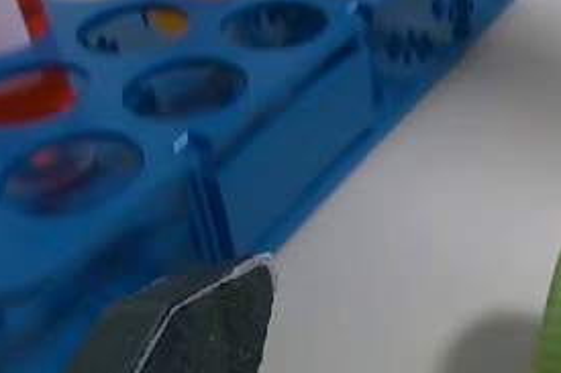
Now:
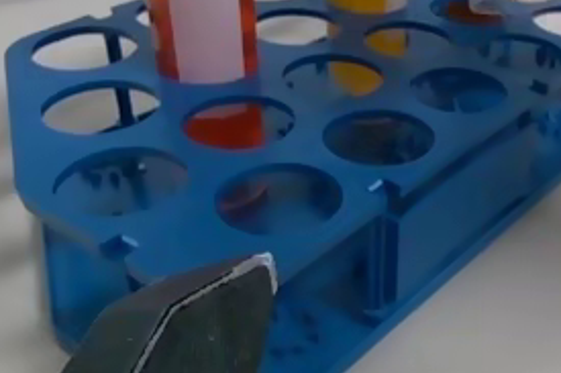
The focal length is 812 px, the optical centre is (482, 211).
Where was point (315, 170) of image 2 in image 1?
[112, 135]
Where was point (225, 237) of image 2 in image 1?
[11, 225]
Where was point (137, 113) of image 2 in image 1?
out of view
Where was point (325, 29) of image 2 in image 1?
out of view
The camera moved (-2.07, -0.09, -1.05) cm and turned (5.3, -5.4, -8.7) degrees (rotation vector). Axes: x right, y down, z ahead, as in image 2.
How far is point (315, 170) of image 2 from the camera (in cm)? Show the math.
Match in image 1: (112, 135)
Lens distortion: small
Without the rotation = (112, 135) rotated by (-5.3, 5.4, 8.7) degrees = (212, 164)
Shift in x = 212 - 315 = -103 px
Pixels from centre = 212 - 482 = -270 px
Depth = (focal length * move right - pixels from centre * move ahead) / shift = (812 * (-2.07) - (-270) * (-1.05)) / (-103) = (-1680.84 - 283.5) / (-103) = -1964.34 / (-103) = 19.1 cm
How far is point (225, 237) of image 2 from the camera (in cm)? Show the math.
Match in image 1: (11, 225)
Lens distortion: too large to triangulate
Depth by eye ~ 16.5 cm
